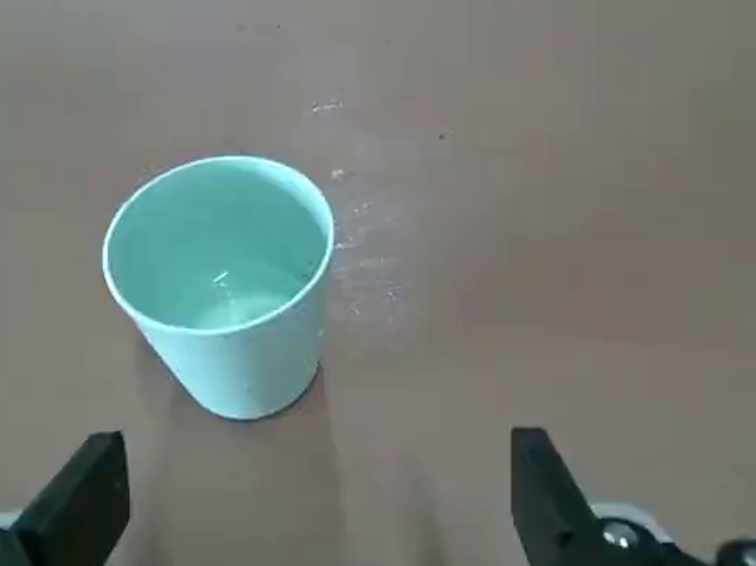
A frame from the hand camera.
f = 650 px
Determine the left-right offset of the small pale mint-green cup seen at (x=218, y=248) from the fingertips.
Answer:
5.1 centimetres left
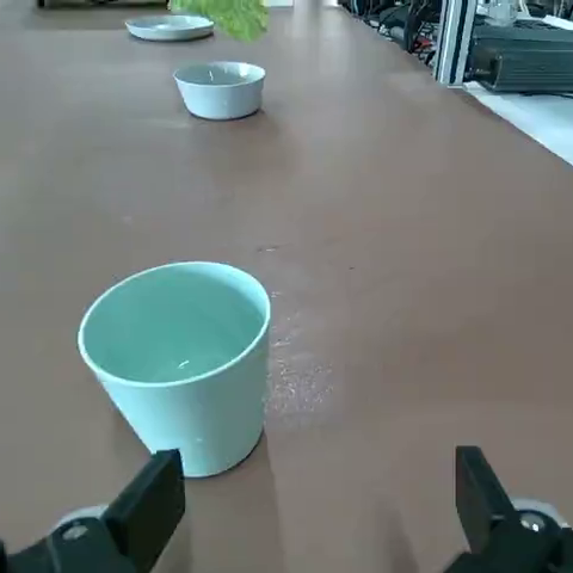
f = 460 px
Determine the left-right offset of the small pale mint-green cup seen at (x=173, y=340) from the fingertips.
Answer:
8.4 centimetres left
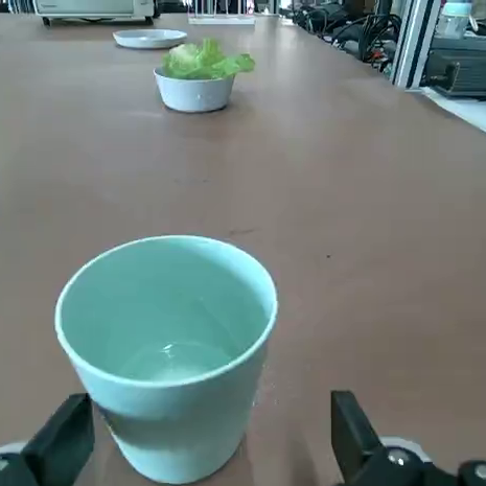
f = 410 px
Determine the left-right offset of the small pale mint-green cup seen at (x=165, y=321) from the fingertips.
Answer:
2.6 centimetres left
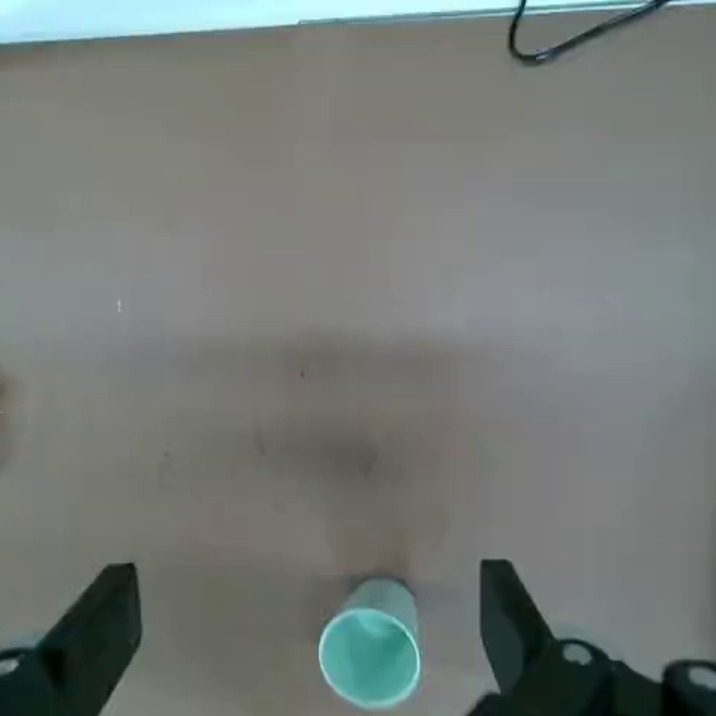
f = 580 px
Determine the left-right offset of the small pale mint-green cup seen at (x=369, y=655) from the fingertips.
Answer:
2.6 centimetres right
